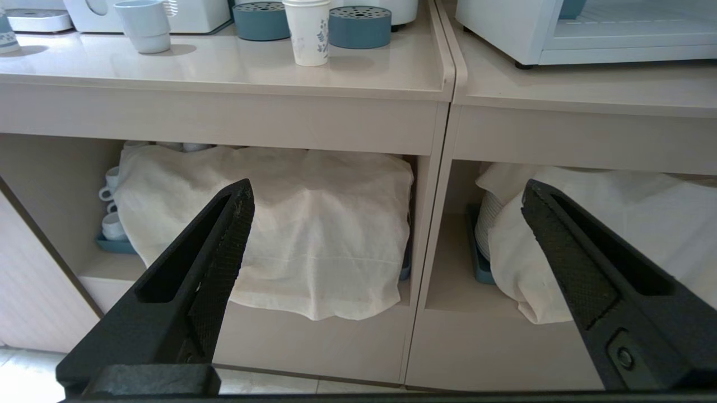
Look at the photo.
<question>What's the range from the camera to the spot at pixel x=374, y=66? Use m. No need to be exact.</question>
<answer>Its depth is about 0.57 m.</answer>
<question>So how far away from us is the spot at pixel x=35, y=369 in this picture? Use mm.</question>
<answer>The camera is 1095 mm from the spot at pixel x=35, y=369.</answer>
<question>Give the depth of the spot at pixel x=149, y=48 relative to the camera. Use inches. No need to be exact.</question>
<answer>About 25 in from the camera.</answer>
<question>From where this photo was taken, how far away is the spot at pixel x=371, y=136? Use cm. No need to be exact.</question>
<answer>That's 55 cm.</answer>
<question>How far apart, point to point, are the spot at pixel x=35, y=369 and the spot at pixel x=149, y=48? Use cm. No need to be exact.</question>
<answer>Around 110 cm.</answer>
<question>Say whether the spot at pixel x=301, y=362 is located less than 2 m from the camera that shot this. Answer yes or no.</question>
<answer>yes</answer>
